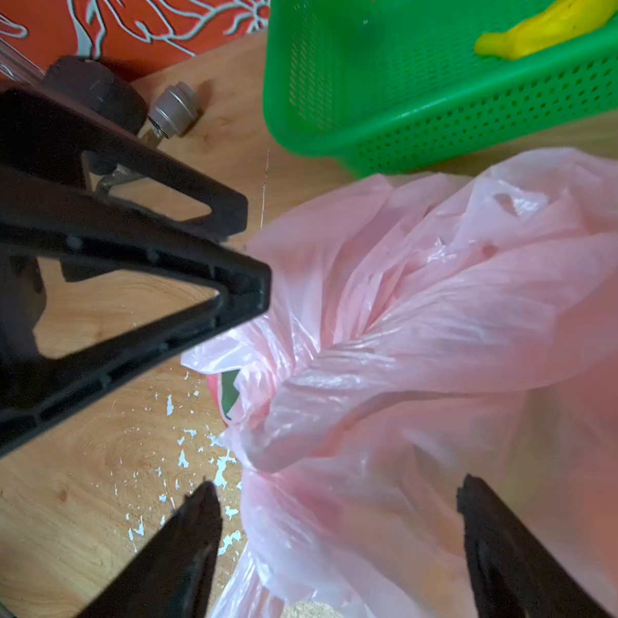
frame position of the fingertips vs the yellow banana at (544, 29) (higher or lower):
lower
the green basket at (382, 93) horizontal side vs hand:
right
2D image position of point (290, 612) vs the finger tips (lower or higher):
lower
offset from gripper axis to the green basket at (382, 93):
right 45 millimeters and up 104 millimeters
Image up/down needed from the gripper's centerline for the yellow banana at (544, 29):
up
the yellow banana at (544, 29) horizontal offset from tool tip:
right 157 millimeters
